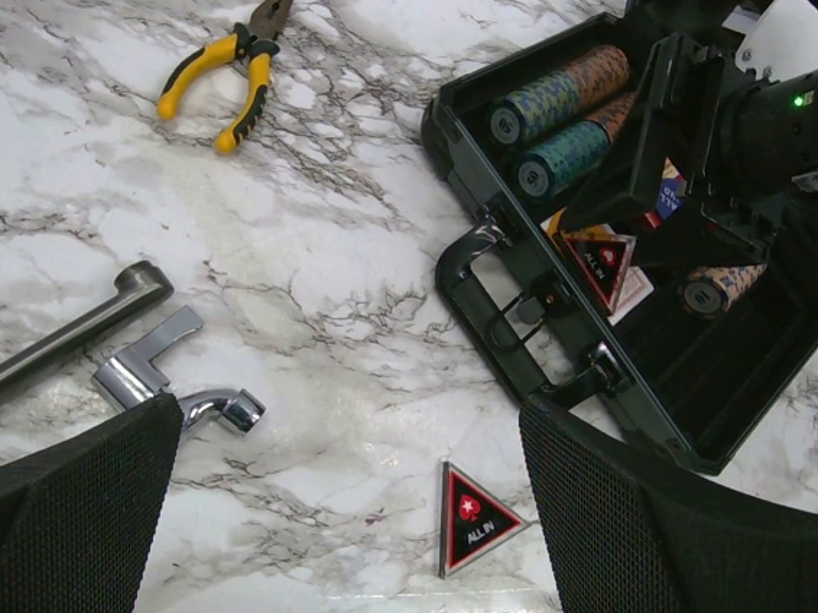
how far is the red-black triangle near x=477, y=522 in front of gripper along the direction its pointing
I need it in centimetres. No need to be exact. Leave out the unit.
6
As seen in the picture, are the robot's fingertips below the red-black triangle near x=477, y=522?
no
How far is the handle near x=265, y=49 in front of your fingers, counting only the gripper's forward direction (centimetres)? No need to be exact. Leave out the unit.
32
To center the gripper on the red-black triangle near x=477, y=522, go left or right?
right
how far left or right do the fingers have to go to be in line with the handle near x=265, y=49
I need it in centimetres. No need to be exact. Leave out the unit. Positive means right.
-7
